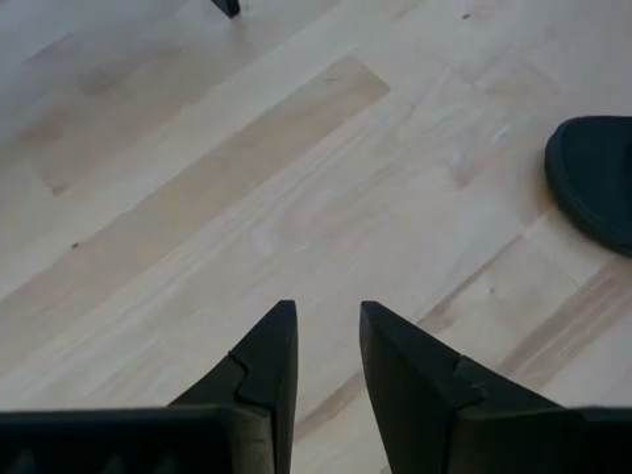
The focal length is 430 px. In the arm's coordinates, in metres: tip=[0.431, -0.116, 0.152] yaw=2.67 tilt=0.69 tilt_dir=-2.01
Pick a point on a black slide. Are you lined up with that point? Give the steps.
Black slide: at (624, 162)
Going straight down, the gripper lands at: (314, 359)
Offset right in the picture ~ 0.203 m
Offset up in the picture ~ 0.118 m
Picture right, in the arm's axes = (cos(yaw), sin(yaw)) = (cos(2.67), sin(2.67)) = (-0.891, 0.454)
Picture up, in the arm's axes = (-sin(yaw), cos(yaw)) = (-0.454, -0.891)
Move = offset right * picture right + offset up * picture up = 0.203 * (-0.891, 0.454) + 0.118 * (-0.454, -0.891) = (-0.234, -0.013) m
Goal = tip + move = (0.431, -0.116) + (-0.234, -0.013) = (0.197, -0.129) m
Length of the move = sqrt((-0.234)**2 + (-0.013)**2) = 0.234 m
Lined up (within 0.02 m)? 0.234 >= 0.02, so no
